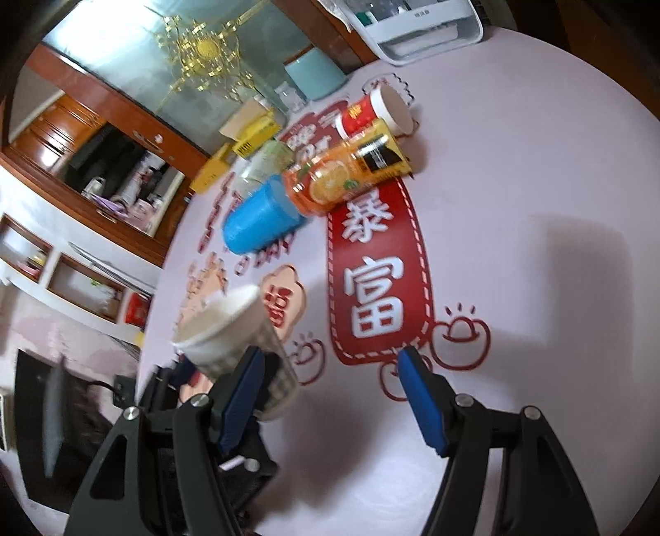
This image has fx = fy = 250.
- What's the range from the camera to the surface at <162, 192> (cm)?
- 141.0 cm
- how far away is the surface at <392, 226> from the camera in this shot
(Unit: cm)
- 21.9 cm
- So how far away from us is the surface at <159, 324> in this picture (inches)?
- 19.5 in
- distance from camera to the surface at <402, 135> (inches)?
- 10.1 in
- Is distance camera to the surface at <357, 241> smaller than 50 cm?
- yes
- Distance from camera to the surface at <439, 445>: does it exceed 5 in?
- no
